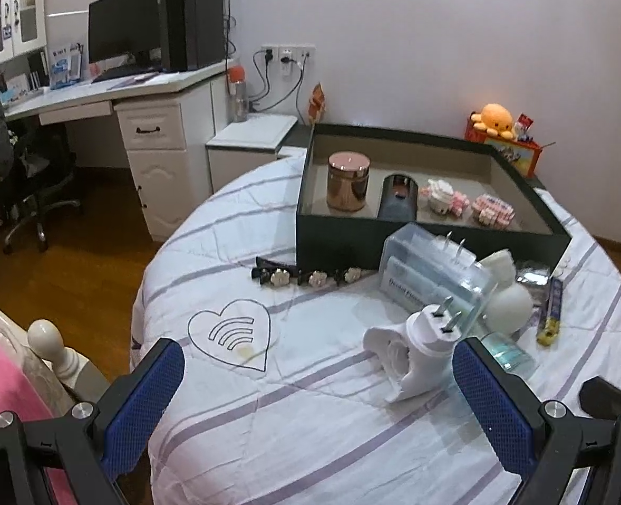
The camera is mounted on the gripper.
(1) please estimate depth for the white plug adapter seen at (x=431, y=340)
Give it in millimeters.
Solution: 178mm
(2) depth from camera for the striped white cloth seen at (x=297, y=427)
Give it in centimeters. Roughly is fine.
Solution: 18cm
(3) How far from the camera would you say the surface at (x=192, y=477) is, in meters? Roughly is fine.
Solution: 0.16m
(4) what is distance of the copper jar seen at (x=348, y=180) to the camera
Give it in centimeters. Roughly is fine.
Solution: 34cm
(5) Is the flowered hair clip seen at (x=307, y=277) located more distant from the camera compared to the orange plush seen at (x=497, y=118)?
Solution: no
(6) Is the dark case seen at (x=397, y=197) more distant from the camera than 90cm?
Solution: no
